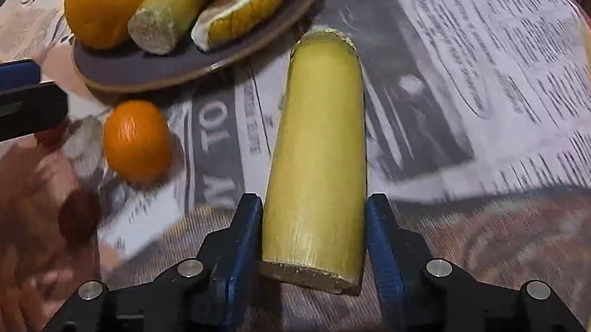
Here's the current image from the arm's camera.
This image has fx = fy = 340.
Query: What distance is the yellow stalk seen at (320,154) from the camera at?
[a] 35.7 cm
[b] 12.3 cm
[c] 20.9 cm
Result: b
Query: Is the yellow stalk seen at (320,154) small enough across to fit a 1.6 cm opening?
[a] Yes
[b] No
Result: b
